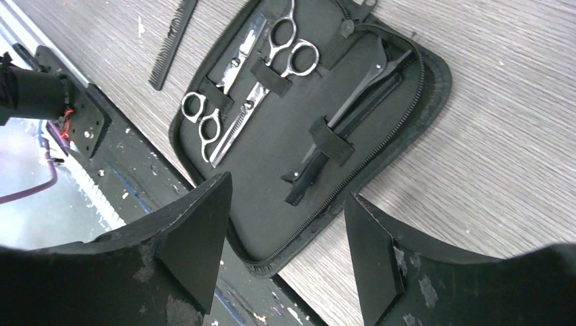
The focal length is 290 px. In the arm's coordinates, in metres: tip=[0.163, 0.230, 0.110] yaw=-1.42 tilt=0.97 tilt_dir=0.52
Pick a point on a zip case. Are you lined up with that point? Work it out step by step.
Zip case: at (310, 123)
Going straight down, the gripper lands at: (330, 187)
Gap right in the image ≈ -0.023 m
Gap up in the image ≈ 0.049 m
Image right, in the arm's axes = (cos(yaw), sin(yaw)) = (cos(-1.42), sin(-1.42)) = (0.150, -0.989)
Image up, in the arm's axes = (-sin(yaw), cos(yaw)) = (0.989, 0.150)
Move = gap right · image right + gap up · image up = -0.023 · (0.150, -0.989) + 0.049 · (0.989, 0.150) = (0.045, 0.030) m
New position = tip + move = (0.163, 0.230) + (0.045, 0.030) = (0.208, 0.260) m
Distance to move = √(0.045² + 0.030²) = 0.054 m
Lined up (within 0.02 m)? 0.054 ≥ 0.02, so no
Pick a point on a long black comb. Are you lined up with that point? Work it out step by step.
Long black comb: at (174, 40)
Going straight down, the gripper lands at: (330, 187)
Gap right in the image ≈ -0.187 m
Gap up in the image ≈ 0.150 m
Image right, in the arm's axes = (cos(yaw), sin(yaw)) = (cos(-1.42), sin(-1.42)) = (0.150, -0.989)
Image up, in the arm's axes = (-sin(yaw), cos(yaw)) = (0.989, 0.150)
Move = gap right · image right + gap up · image up = -0.187 · (0.150, -0.989) + 0.150 · (0.989, 0.150) = (0.120, 0.207) m
New position = tip + move = (0.163, 0.230) + (0.120, 0.207) = (0.283, 0.437) m
Distance to move = √(0.120² + 0.207²) = 0.239 m
Lined up (within 0.02 m)? 0.239 ≥ 0.02, so no
